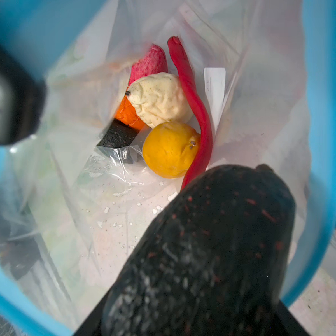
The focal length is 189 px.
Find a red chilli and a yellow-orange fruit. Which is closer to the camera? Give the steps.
Red chilli: pixel (195, 111), depth ≈ 22.6 cm
Yellow-orange fruit: pixel (169, 148), depth ≈ 19.8 cm
Comparison: 19.8 < 22.6
Answer: yellow-orange fruit
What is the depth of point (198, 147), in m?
0.204
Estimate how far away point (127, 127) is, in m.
0.268
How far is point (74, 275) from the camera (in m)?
0.319
